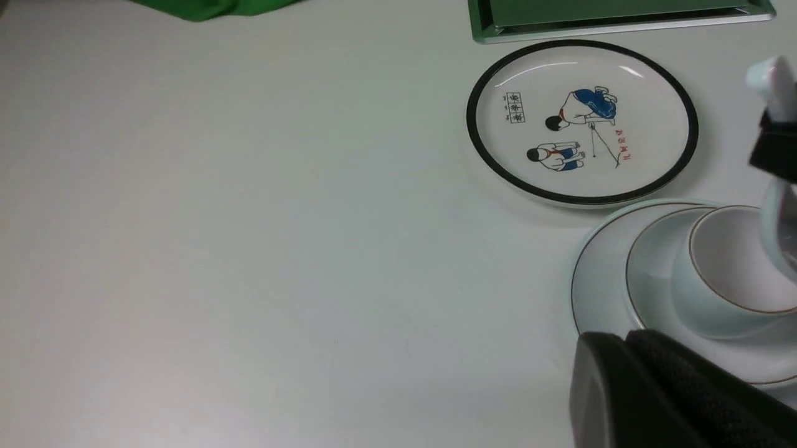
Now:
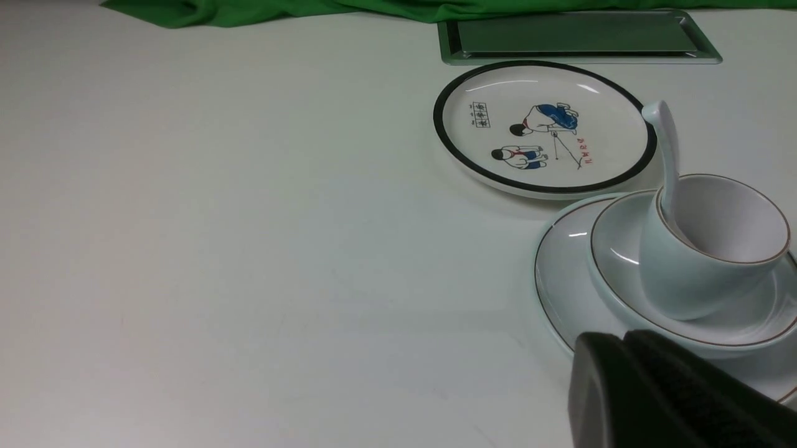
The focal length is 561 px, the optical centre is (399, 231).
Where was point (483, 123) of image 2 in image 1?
[518, 117]
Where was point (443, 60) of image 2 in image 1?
[474, 38]
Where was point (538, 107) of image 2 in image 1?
[575, 93]
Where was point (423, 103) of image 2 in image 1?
[455, 96]
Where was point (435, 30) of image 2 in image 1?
[465, 2]
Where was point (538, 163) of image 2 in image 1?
[575, 163]
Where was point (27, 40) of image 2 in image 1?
[59, 46]
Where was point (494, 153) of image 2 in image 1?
[530, 153]
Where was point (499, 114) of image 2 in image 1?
[534, 106]
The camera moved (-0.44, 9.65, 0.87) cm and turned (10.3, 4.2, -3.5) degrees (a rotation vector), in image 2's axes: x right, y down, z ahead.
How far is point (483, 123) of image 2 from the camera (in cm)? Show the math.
Match in image 1: (518, 117)
Lens distortion: small
Corrected for the turn = (518, 117) rotated by (-10.3, -4.2, 3.5) degrees = (477, 226)
Disparity in y = 226 - 123 = 103 px
Pixels from centre = 226 - 231 = -5 px
Depth = (focal length * move down - pixels from centre * move ahead) / disparity = (561 * 9.65 - (-5) * 0.87) / 103 = (5413.65 - (-4.35)) / 103 = 5418 / 103 = 52.6 cm
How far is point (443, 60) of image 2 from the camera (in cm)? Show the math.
Match in image 1: (474, 38)
Lens distortion: small
Corrected for the turn = (474, 38) rotated by (-10.3, -4.2, 3.5) degrees = (438, 150)
Disparity in y = 150 - 60 = 90 px
Pixels from centre = 150 - 231 = -81 px
Depth = (focal length * move down - pixels from centre * move ahead) / disparity = (561 * 9.65 - (-81) * 0.87) / 90 = (5413.65 - (-70.47)) / 90 = 5484.12 / 90 = 60.9 cm
